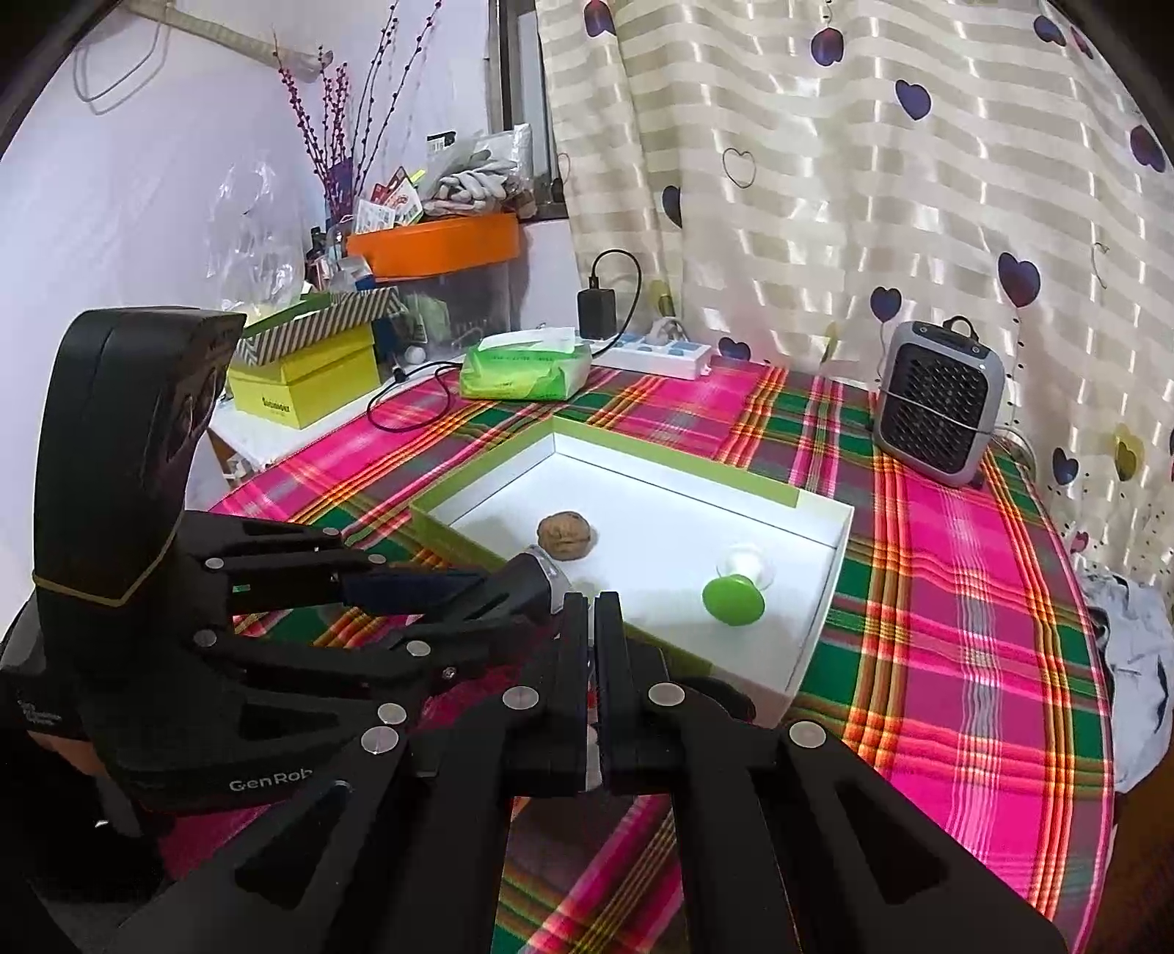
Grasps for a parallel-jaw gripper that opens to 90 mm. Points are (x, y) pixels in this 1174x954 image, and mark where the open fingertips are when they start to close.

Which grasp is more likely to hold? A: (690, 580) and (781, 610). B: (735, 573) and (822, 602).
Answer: A

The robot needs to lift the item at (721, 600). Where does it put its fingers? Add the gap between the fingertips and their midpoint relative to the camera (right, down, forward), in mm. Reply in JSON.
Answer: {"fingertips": [[694, 577], [781, 605]], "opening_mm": 53, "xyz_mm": [85, 55, 236]}

